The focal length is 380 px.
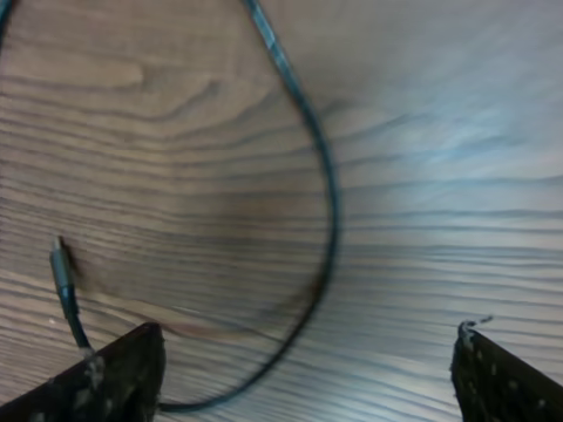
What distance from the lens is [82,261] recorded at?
21.6 centimetres

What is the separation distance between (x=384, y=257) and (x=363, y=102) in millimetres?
76

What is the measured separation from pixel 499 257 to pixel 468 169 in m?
0.04

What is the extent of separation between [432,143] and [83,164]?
7.04 inches

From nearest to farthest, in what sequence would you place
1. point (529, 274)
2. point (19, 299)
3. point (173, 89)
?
point (529, 274), point (173, 89), point (19, 299)

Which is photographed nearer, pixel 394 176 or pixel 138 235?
pixel 394 176

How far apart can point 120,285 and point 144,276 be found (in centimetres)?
1.5

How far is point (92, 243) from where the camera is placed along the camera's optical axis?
0.21 meters

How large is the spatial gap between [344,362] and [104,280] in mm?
136

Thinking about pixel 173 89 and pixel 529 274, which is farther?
pixel 173 89

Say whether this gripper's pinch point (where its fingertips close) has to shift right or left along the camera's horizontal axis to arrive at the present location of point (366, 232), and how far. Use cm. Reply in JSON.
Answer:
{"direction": "right", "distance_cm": 3.5}

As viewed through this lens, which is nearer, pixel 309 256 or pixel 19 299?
pixel 309 256

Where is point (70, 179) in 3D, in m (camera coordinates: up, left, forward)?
(0.017, 0.112, 0.212)

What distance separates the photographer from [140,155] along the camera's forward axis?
20.3 cm

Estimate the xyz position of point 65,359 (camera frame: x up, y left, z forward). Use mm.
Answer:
(-84, 122, 224)

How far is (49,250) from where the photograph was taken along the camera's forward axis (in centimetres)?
21.9

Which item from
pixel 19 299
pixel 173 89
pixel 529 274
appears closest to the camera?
pixel 529 274

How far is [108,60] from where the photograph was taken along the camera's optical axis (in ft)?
0.66

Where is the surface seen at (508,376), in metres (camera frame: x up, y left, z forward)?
(-0.031, -0.042, 0.067)

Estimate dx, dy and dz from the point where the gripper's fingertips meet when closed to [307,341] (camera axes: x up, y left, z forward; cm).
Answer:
(-3.4, -0.7, 10.2)

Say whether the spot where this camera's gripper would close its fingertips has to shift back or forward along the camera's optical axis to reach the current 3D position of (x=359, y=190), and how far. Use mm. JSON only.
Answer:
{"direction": "forward", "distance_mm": 89}

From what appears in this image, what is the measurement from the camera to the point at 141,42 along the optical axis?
0.20m

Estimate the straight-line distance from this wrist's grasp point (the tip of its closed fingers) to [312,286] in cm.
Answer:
9.9

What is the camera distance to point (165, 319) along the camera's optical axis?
0.21 m

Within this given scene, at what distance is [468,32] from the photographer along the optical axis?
0.549 ft

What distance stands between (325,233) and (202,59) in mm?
106

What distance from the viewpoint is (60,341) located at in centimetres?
22.4
